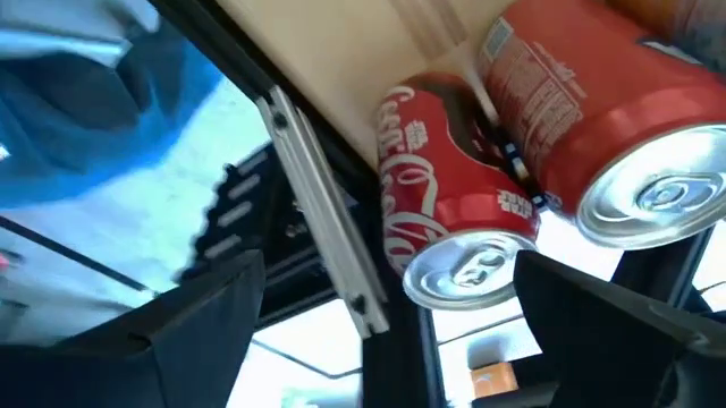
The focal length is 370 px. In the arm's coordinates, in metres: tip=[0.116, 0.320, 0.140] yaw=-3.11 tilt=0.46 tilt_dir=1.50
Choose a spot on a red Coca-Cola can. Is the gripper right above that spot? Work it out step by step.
Red Coca-Cola can: pixel (437, 204)
Going straight down, the gripper lands at: (400, 49)
Offset right in the image ≈ 0.016 m
Offset up in the image ≈ -0.023 m
Image right, in the arm's axes = (cos(yaw), sin(yaw)) = (cos(-3.11), sin(-3.11)) = (-1.000, -0.032)
Image up, in the arm's axes = (-sin(yaw), cos(yaw)) = (0.032, -1.000)
Move = offset right × image right + offset up × image up = 0.016 × (-1.000, -0.032) + (-0.023) × (0.032, -1.000) = (-0.017, 0.022) m
New position = tip + move = (0.116, 0.320) + (-0.017, 0.022) = (0.099, 0.342) m
Length of the move = √((-0.017)² + 0.022²) = 0.028 m
Lined up (within 0.02 m)? 0.028 ≥ 0.02, so no
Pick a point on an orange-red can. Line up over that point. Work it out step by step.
Orange-red can: pixel (579, 113)
Going straight down, the gripper lands at: (400, 49)
Offset right in the image ≈ 0.062 m
Offset up in the image ≈ 0.020 m (as if seen from straight overhead; perspective puts the point's pixel below the landing spot)
Image right, in the arm's axes = (cos(yaw), sin(yaw)) = (cos(-3.11), sin(-3.11)) = (-1.000, -0.032)
Image up, in the arm's axes = (-sin(yaw), cos(yaw)) = (0.032, -1.000)
Move = offset right × image right + offset up × image up = 0.062 × (-1.000, -0.032) + 0.020 × (0.032, -1.000) = (-0.061, -0.022) m
New position = tip + move = (0.116, 0.320) + (-0.061, -0.022) = (0.055, 0.298) m
Length of the move = √((-0.061)² + (-0.022)²) = 0.065 m
Already lined up (within 0.02 m)? 0.065 ≥ 0.02, so no
